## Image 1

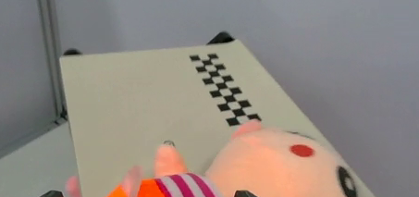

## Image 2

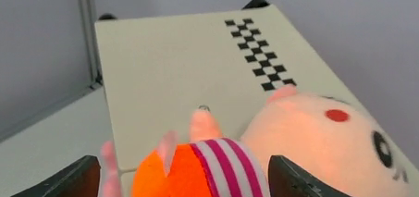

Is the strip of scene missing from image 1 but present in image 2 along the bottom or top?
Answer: Bottom.
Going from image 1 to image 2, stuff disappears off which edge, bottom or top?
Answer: Top.
